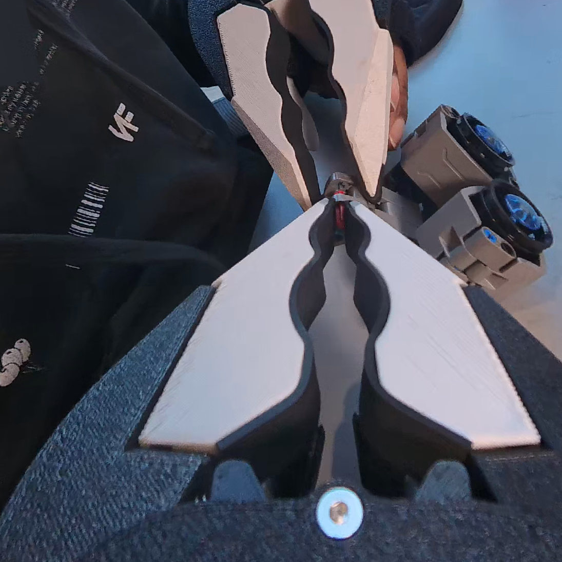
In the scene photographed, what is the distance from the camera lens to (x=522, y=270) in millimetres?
126

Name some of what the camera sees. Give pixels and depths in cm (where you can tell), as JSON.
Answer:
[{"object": "red pin", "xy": [341, 220]}, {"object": "motor assembly", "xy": [460, 163], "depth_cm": 13.8}]

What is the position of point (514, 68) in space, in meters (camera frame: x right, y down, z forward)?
(0.144, -0.131, 0.226)

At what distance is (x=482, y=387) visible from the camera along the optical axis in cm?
6.9

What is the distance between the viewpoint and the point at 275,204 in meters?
0.26

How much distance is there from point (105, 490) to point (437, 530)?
0.04 m

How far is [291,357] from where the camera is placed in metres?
0.08

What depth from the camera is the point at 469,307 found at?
8.5cm

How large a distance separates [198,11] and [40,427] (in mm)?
190

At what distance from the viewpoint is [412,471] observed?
7.4 cm

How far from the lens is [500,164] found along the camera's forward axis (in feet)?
0.45

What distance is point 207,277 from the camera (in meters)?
0.23

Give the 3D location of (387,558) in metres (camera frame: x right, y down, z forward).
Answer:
(0.013, 0.032, 0.049)

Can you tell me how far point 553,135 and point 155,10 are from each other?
308 millimetres
